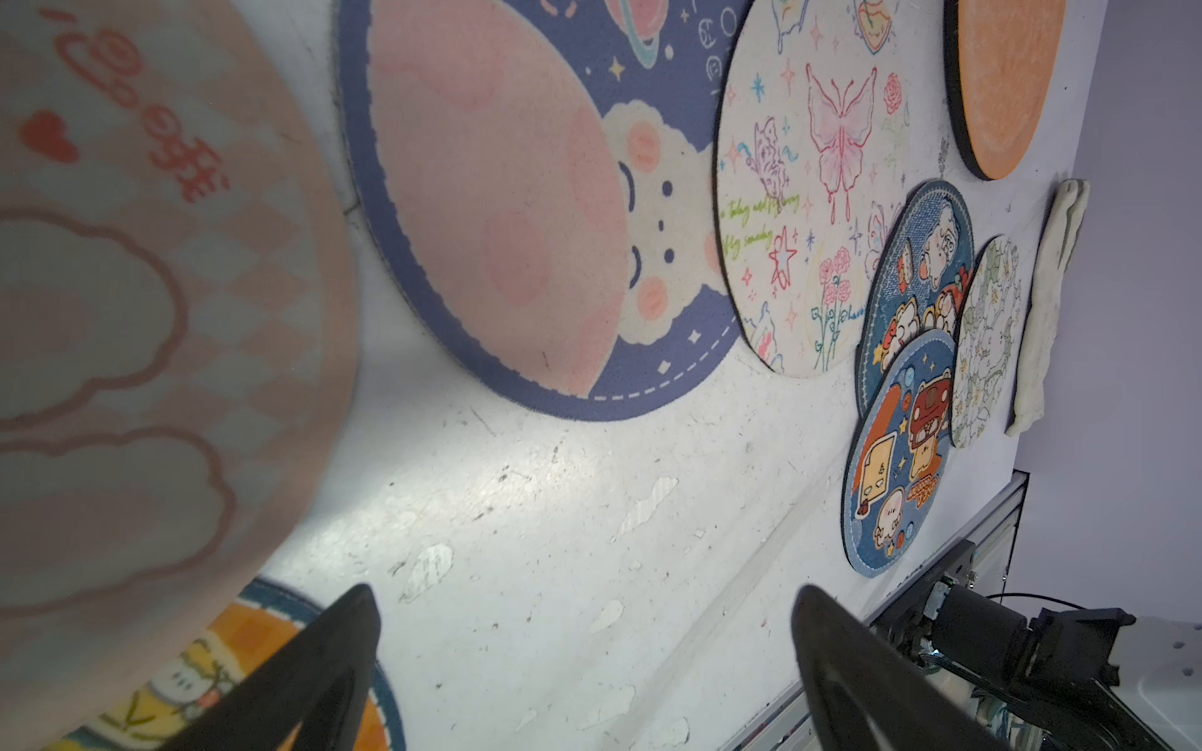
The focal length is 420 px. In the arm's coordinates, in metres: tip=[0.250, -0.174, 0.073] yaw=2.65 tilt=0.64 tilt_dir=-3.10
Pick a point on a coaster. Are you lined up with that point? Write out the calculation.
Coaster: at (903, 444)
Going straight down, the gripper lands at: (504, 507)
Offset right in the picture ≈ 0.309 m
Offset up in the picture ≈ -0.037 m, after correcting for the viewing angle (in raw pixels, the point is above the landing spot)
Picture right, in the arm's axes = (cos(yaw), sin(yaw)) = (cos(2.65), sin(2.65)) = (-0.882, 0.472)
Picture up, in the arm's axes = (-sin(yaw), cos(yaw)) = (-0.472, -0.882)
Move = offset right · picture right + offset up · picture up = 0.309 · (-0.882, 0.472) + (-0.037) · (-0.472, -0.882) = (-0.255, 0.178) m
Goal = tip + move = (0.250, -0.174) + (-0.255, 0.178) = (-0.005, 0.004) m
Distance to move = √((-0.255)² + 0.178²) = 0.311 m
Lined up (within 0.02 m)? 0.311 ≥ 0.02, so no
